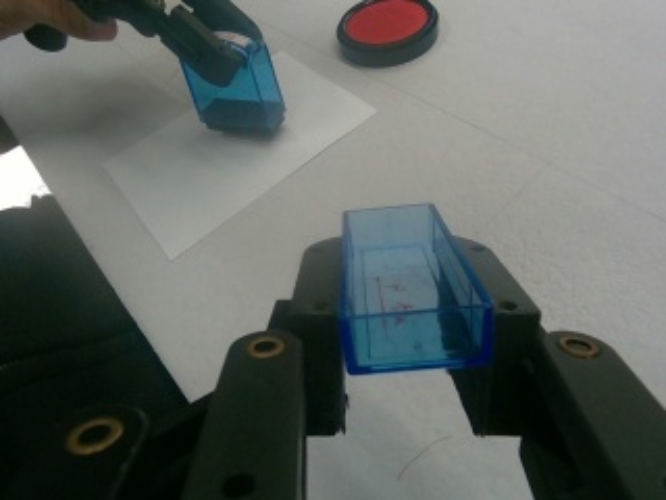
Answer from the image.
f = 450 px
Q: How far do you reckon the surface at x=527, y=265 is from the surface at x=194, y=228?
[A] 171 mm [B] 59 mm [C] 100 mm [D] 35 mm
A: A
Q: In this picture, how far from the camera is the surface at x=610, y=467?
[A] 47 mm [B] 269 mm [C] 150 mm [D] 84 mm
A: A
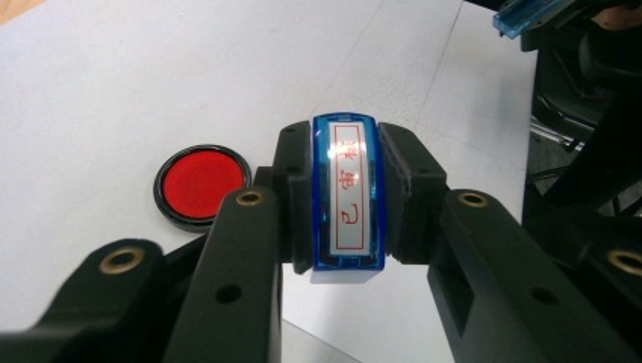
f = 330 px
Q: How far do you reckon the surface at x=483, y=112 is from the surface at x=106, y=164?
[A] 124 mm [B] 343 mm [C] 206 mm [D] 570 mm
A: B
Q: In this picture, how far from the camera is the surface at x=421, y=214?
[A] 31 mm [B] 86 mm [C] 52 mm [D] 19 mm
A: B
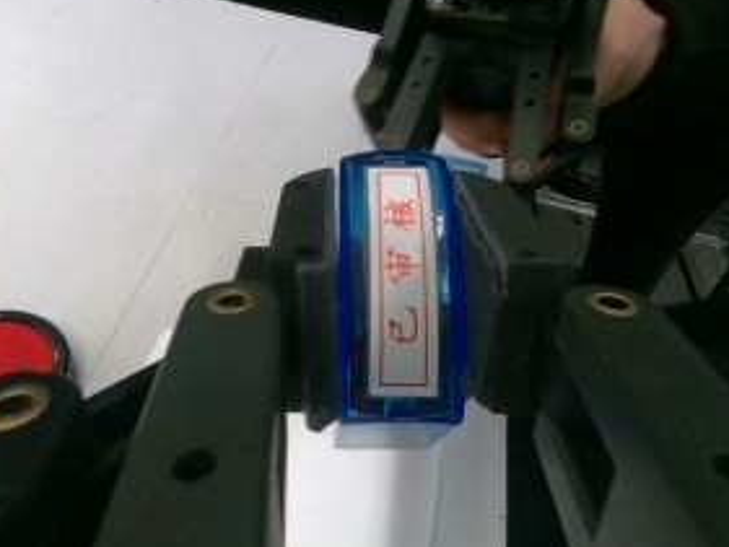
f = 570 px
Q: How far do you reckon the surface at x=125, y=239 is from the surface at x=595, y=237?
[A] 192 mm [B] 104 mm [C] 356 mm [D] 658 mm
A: C
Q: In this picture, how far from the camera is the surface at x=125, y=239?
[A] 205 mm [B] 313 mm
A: B
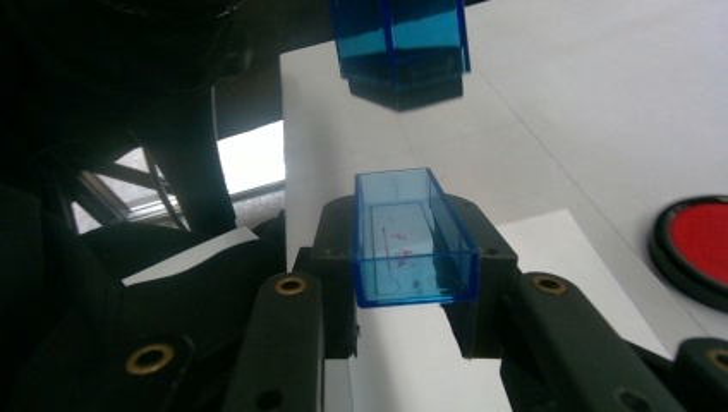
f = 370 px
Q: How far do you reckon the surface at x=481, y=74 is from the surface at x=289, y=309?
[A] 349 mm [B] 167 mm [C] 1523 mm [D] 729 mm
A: A
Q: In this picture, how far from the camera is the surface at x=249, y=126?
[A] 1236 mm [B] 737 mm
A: A
